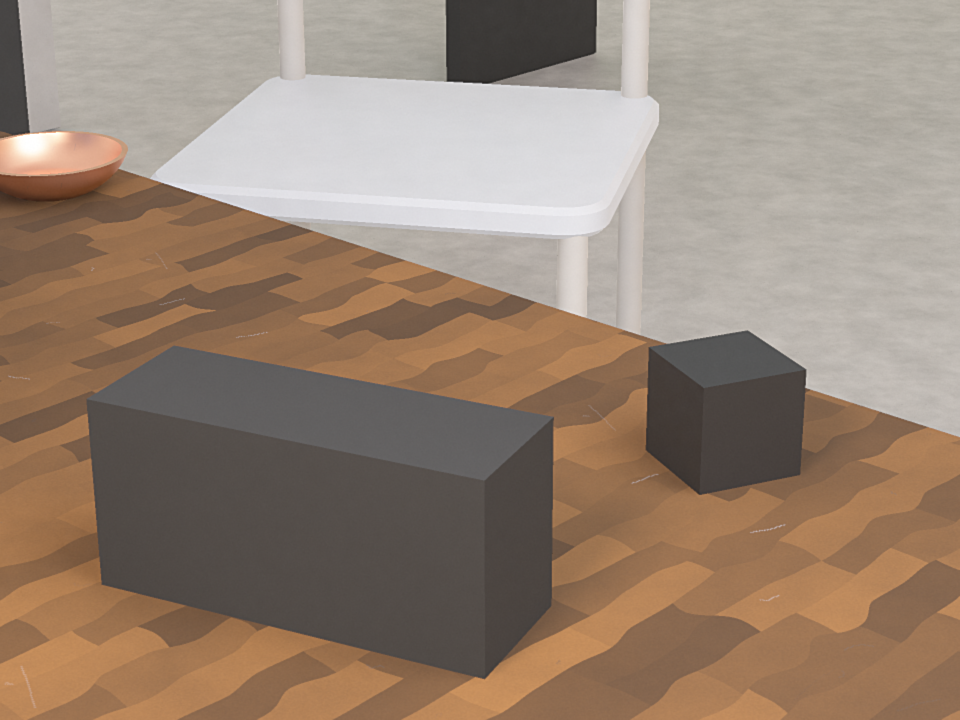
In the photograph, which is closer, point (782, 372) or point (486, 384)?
point (782, 372)

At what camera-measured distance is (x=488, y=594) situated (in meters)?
0.589

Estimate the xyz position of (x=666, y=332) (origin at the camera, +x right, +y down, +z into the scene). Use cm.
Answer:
(25.4, -3.8, 281.9)

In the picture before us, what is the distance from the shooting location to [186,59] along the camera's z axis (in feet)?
13.866

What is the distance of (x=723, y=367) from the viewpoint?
0.709 meters

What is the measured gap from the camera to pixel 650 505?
0.701 m

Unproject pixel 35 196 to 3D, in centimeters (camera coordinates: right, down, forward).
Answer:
(-21.5, -7.9, 99.9)

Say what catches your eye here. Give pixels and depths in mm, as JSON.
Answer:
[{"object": "bowl", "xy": [57, 159], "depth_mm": 1050}]

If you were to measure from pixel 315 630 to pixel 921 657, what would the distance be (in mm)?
180

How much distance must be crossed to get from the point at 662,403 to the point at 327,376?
13.8 centimetres

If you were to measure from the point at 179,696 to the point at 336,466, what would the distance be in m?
0.079

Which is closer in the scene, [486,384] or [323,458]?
[323,458]

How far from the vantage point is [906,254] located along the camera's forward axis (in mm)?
3110

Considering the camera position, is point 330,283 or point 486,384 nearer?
point 486,384

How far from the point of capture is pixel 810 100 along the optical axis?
3.918 meters

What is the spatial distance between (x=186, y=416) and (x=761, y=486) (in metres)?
0.212

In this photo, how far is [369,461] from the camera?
0.588 m

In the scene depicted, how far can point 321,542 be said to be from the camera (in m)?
0.606
